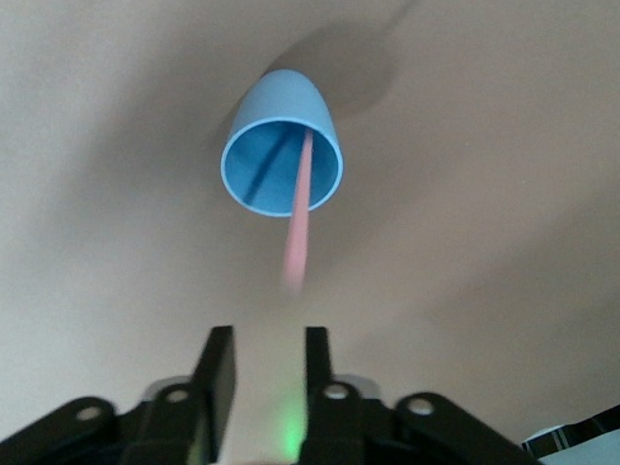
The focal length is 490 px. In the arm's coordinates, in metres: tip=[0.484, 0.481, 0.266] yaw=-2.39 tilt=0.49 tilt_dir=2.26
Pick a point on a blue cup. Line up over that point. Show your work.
Blue cup: pixel (282, 106)
Where the gripper would land: (289, 109)
Gap right in the picture ≈ -0.004 m
Gap up in the picture ≈ 0.003 m
Picture right, in the arm's axes = (cos(yaw), sin(yaw)) = (cos(-2.39), sin(-2.39)) = (-0.731, -0.683)
Picture up, in the arm's axes = (-sin(yaw), cos(yaw)) = (0.683, -0.731)
Move = gap right × picture right + gap up × picture up = -0.004 × (-0.731, -0.683) + 0.003 × (0.683, -0.731) = (0.005, 0.001) m
Target = tip + move = (0.484, 0.481) + (0.005, 0.001) = (0.489, 0.482) m
Distance to move = √(0.005² + 0.001²) = 0.005 m
Lined up already (within 0.02 m)? 0.005 < 0.02, so yes
